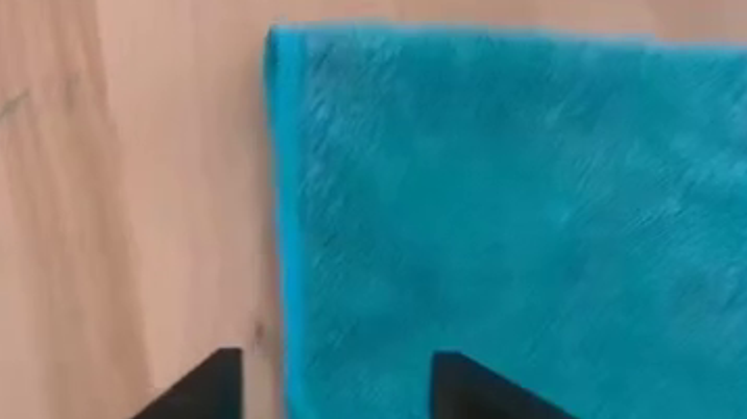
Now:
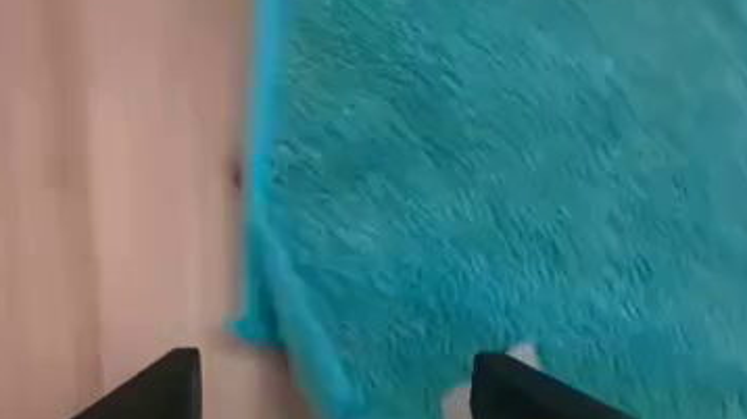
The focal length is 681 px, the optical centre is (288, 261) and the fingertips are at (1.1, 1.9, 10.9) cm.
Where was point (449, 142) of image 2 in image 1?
[443, 303]
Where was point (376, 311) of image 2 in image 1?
out of view
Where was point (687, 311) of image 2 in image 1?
[648, 415]
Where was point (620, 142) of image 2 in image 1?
[581, 278]
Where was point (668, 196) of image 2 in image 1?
[623, 319]
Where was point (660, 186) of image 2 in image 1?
[615, 311]
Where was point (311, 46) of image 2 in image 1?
[323, 240]
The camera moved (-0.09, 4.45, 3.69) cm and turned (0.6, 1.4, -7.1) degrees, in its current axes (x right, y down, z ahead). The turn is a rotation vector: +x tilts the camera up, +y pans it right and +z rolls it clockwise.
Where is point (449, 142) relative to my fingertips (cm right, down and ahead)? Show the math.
Match in image 1: (443, 303)
Lens distortion: small
With the camera's turn undone = (443, 303) rotated by (-0.6, -1.4, 7.1) degrees = (419, 328)
Shift in y = 328 - 142 = 186 px
Pixels from centre = 328 - 261 = 67 px
Depth = (focal length * move down - pixels from centre * move ahead) / shift = (681 * 4.45 - 67 * 3.69) / 186 = (3030.45 - 247.23) / 186 = 2783.22 / 186 = 15.0 cm
Right of the camera = (x - centre x) * depth / focal length = (449 - 288) * 15.0 / 681 = 3.5 cm
Down from the camera = (y - centre y) * depth / focal length = (142 - 261) * 15.0 / 681 = -2.6 cm
From the fingertips = (right, down, depth) - fingertips = (3.5, -2.6, 15.0) - (1.1, 1.9, 10.9) = (2.4, -4.5, 4.1) cm
Is that point where the fingertips would close? no
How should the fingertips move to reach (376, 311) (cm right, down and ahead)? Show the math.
Match in image 1: out of view, so can't triangulate
Depth by eye ~ 13.8 cm
Right of the camera = (x - centre x) * depth / focal length = (376 - 288) * 13.8 / 681 = 1.8 cm
Down from the camera = (y - centre y) * depth / focal length = (311 - 261) * 13.8 / 681 = 1.0 cm
From the fingertips = (right, down, depth) - fingertips = (1.8, 1.0, 13.8) - (1.1, 1.9, 10.9) = (0.7, -0.9, 2.9) cm
Is that point where the fingertips would close? no
